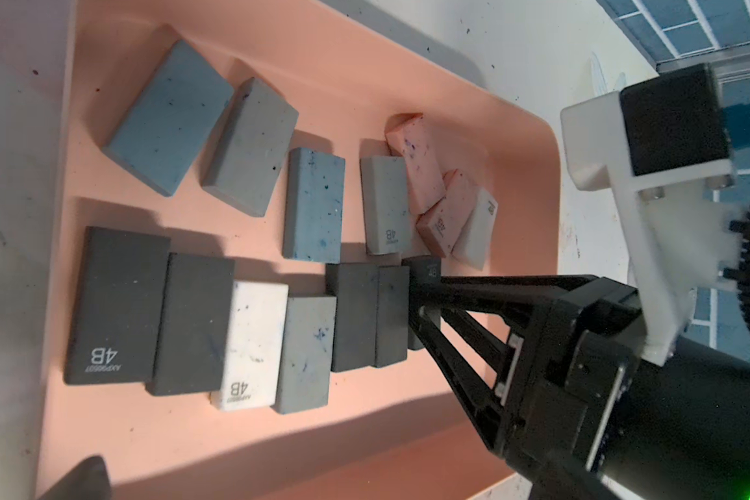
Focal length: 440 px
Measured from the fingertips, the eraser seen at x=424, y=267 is 14.3 centimeters away.
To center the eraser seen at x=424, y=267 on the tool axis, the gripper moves 5.2 centimeters to the right and 3.8 centimeters down.
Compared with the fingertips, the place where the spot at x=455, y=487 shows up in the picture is lower.
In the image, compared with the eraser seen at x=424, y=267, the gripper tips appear lower.
